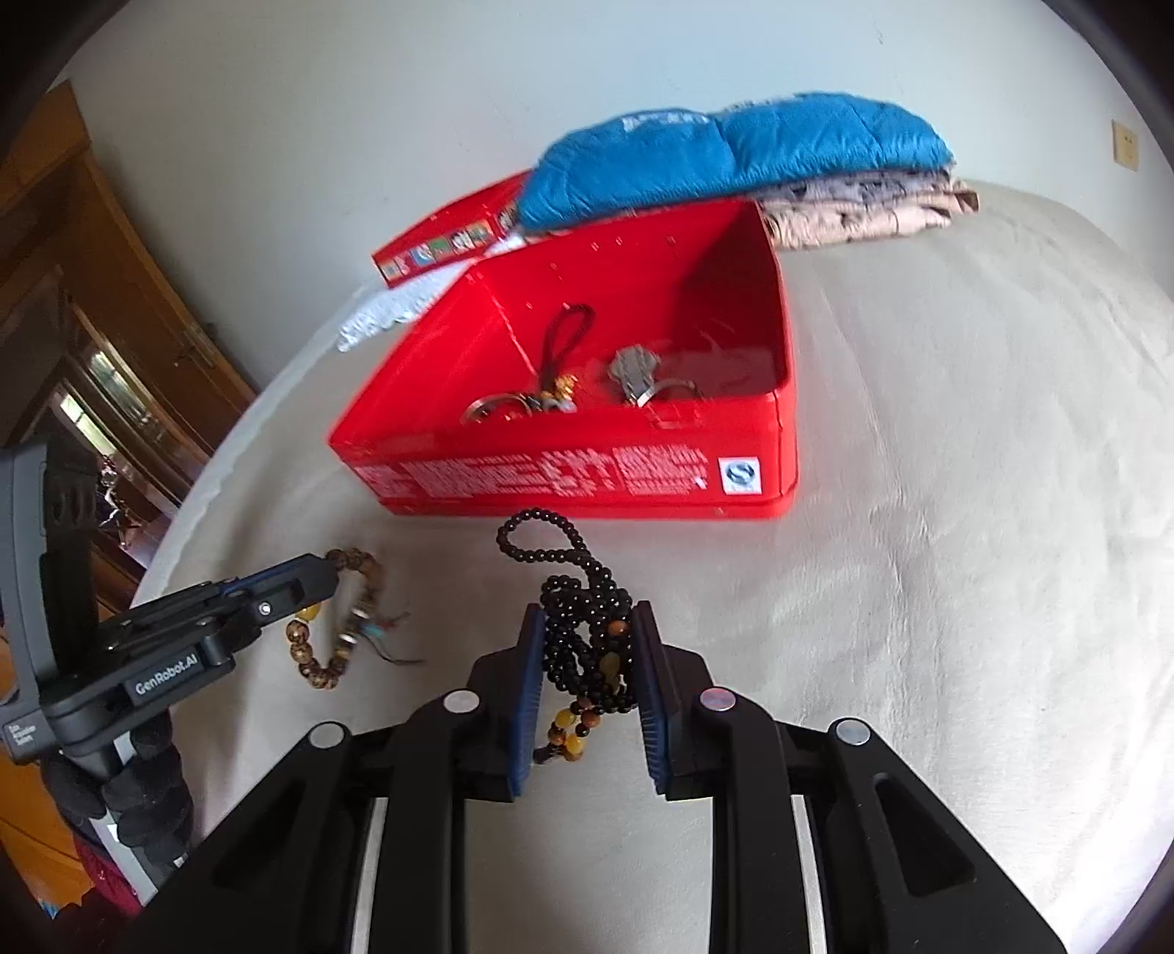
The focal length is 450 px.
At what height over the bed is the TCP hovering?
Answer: Roughly 50 millimeters.
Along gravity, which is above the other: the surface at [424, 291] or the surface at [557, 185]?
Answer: The surface at [557, 185].
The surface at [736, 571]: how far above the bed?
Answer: Roughly 0 millimeters.
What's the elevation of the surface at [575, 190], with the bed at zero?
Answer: Roughly 75 millimeters.
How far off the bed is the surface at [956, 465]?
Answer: Roughly 0 millimeters.
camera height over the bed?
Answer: Roughly 167 millimeters.
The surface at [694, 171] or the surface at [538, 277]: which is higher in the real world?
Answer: The surface at [694, 171].
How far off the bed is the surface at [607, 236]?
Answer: Roughly 54 millimeters.
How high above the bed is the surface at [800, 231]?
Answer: Roughly 18 millimeters.
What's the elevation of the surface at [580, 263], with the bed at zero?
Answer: Roughly 36 millimeters.
